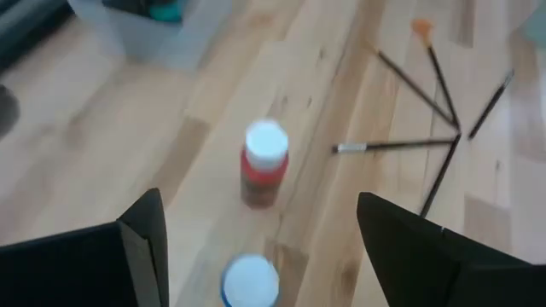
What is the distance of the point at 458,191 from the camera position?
10.86 inches

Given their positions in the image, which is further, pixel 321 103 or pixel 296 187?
pixel 321 103

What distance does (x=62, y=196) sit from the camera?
0.776 ft

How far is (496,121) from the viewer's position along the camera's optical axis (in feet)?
1.058

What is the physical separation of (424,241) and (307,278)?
17.4 cm

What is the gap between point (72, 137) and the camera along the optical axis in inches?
10.29

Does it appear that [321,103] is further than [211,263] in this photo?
Yes

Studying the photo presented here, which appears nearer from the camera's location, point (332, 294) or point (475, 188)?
point (332, 294)

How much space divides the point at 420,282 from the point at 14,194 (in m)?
0.307

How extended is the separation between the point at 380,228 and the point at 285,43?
0.302 meters

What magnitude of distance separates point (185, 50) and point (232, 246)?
0.230 metres

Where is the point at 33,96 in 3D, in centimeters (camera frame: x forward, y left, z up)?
(27.7, 24.5, 6.0)

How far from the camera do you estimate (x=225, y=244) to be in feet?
0.763

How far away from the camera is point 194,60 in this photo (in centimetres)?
31.8

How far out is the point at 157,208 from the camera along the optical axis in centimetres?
9.1

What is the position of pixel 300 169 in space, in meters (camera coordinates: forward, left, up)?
(0.270, -0.025, -0.013)

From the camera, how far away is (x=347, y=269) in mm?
233

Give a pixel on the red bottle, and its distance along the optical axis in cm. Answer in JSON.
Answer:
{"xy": [263, 163], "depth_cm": 17.0}
